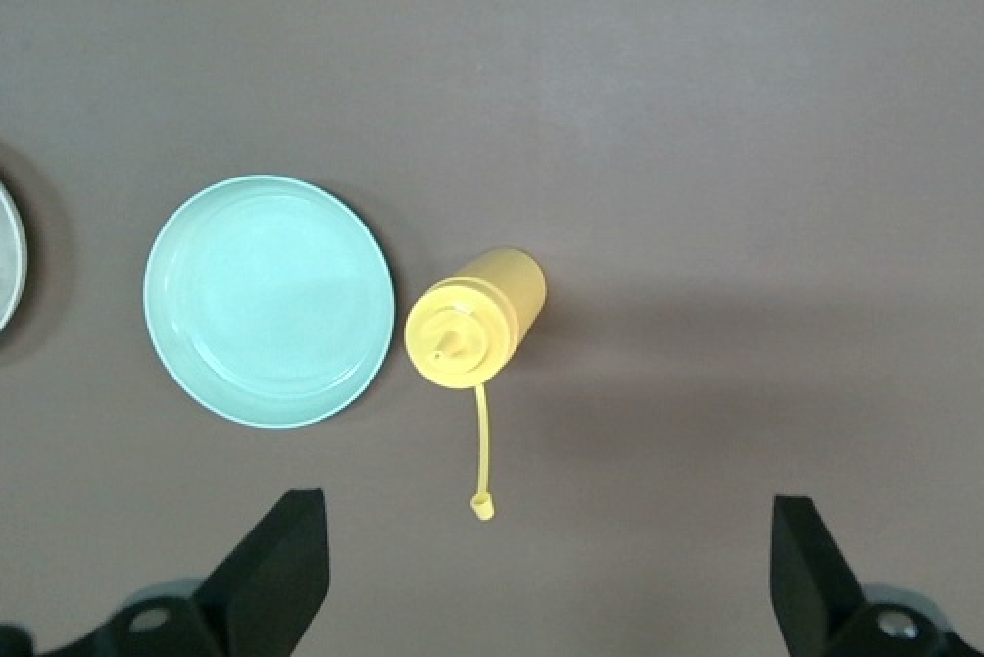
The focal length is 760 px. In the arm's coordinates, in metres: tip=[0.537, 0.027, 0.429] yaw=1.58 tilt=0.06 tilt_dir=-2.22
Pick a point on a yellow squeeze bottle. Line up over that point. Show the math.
Yellow squeeze bottle: at (469, 324)
Going straight down, the gripper lands at: (616, 273)
Gap right in the picture: about -0.077 m
Gap up in the picture: about -0.007 m
Picture right, in the arm's axes = (cos(yaw), sin(yaw)) = (cos(1.58), sin(1.58)) = (-0.009, 1.000)
Picture up, in the arm's axes = (-sin(yaw), cos(yaw)) = (-1.000, -0.009)
Move = gap right * picture right + gap up * picture up = -0.077 * (-0.009, 1.000) + (-0.007) * (-1.000, -0.009) = (0.008, -0.077) m
Goal = tip + move = (0.537, 0.027) + (0.008, -0.077) = (0.545, -0.050) m
Distance to move = sqrt(0.008^2 + (-0.077)^2) = 0.077 m
Lined up to begin with (within 0.02 m)? 0.077 >= 0.02, so no
